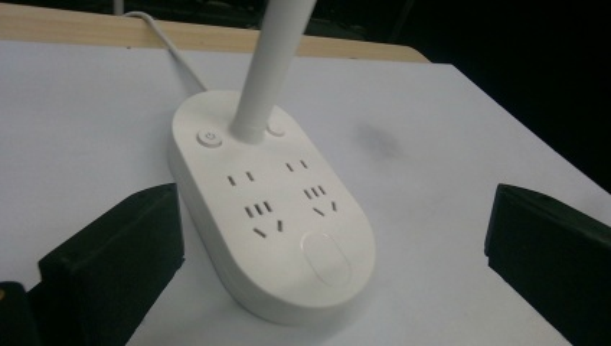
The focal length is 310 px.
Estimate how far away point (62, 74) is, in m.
0.236
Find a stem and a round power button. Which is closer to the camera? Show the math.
Stem: pixel (270, 74), depth ≈ 18.0 cm
Round power button: pixel (209, 140), depth ≈ 20.1 cm
Depths: 18.0 < 20.1
Closer: stem
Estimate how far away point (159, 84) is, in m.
0.269
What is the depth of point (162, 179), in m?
0.210
